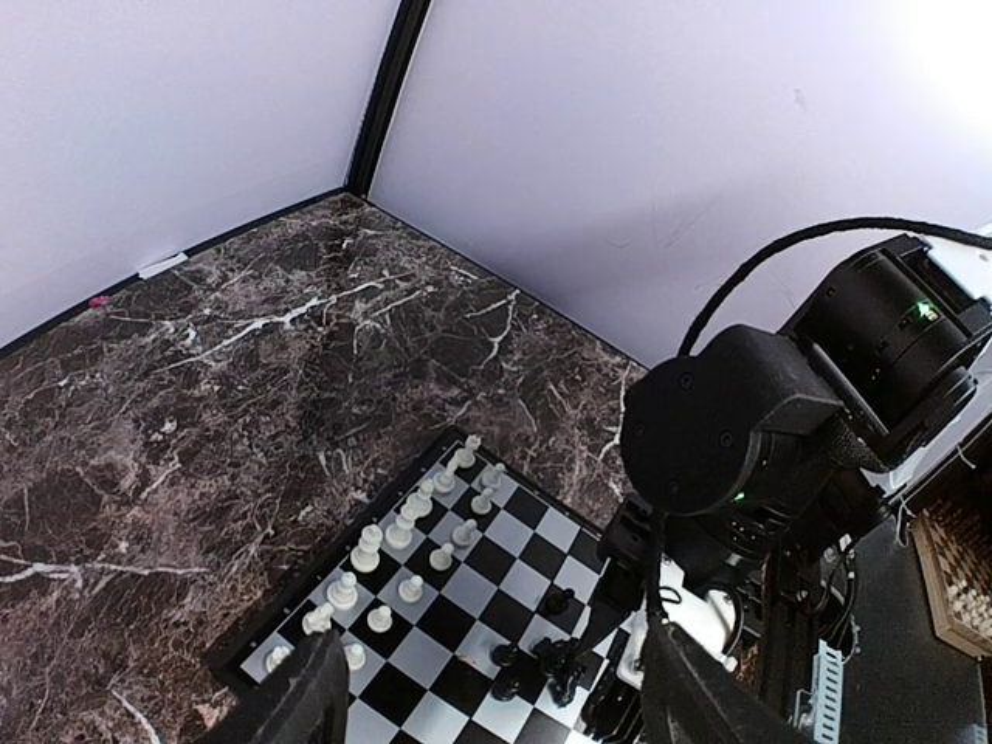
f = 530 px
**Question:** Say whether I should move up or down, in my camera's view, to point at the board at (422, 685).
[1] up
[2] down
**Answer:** [2]

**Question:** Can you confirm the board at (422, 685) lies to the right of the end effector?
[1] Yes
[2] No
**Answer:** [2]

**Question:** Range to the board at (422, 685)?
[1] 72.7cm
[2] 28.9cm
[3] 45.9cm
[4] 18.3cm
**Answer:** [2]

